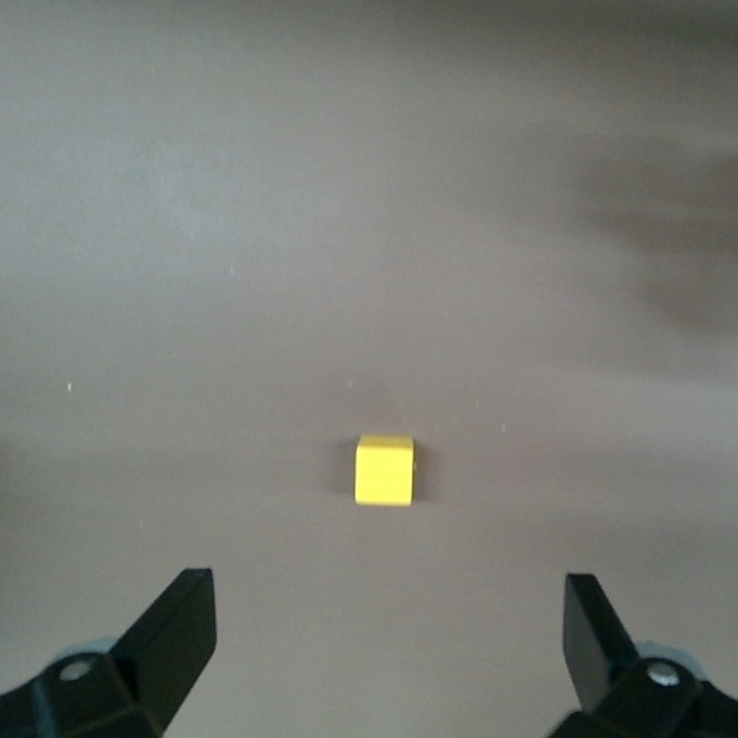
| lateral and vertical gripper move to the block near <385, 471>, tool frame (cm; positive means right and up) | [-3, -7] |
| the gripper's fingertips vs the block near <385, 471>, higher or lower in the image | lower |
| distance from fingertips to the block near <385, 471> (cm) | 36 |
